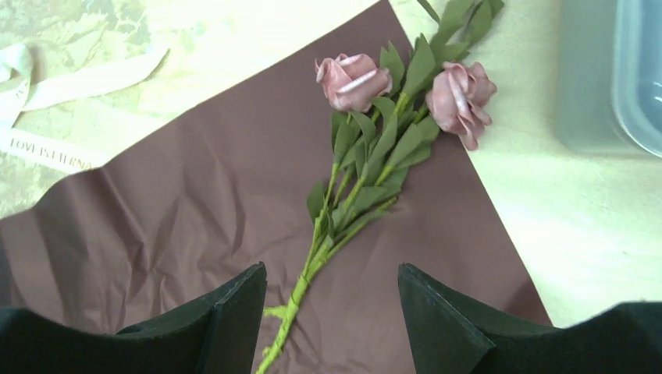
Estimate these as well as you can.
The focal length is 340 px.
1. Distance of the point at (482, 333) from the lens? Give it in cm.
6.9 cm
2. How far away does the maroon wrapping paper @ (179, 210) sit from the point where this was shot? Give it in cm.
28.2 cm
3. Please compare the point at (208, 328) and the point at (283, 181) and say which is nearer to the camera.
The point at (208, 328)
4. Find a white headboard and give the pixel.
No white headboard in this image
